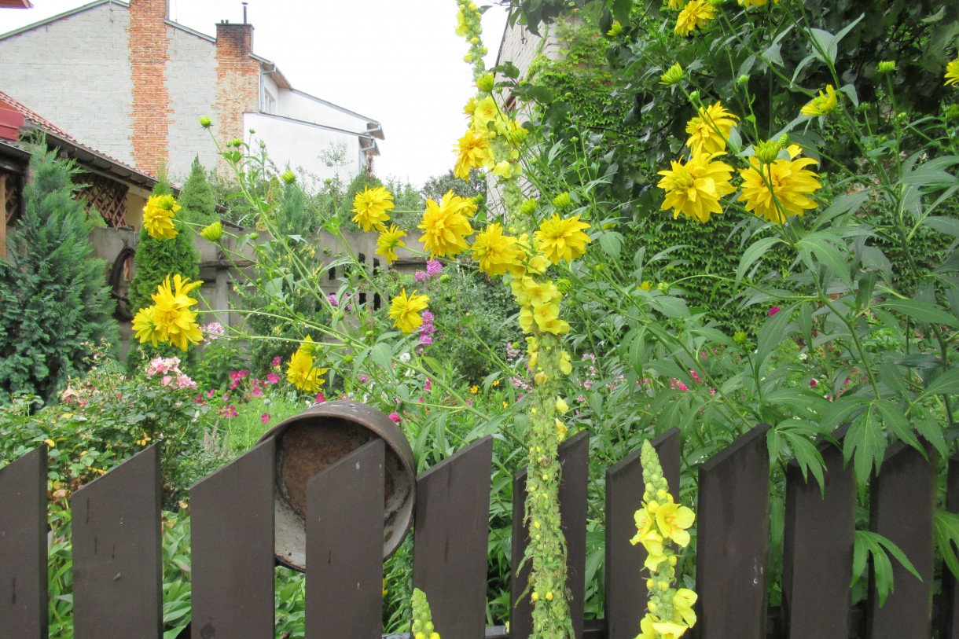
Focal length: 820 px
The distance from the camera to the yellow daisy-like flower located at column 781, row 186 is 87.7 cm.
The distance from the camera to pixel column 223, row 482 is 87.7 cm.
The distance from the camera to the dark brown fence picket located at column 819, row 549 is 95.2 cm.
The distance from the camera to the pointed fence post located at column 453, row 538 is 91.4 cm.
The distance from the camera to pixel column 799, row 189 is 87.6 cm.
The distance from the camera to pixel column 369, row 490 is 89.2 cm.
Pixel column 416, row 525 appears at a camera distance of 91.1 cm.
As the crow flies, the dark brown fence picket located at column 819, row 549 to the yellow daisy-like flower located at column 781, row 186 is 42.0 cm.
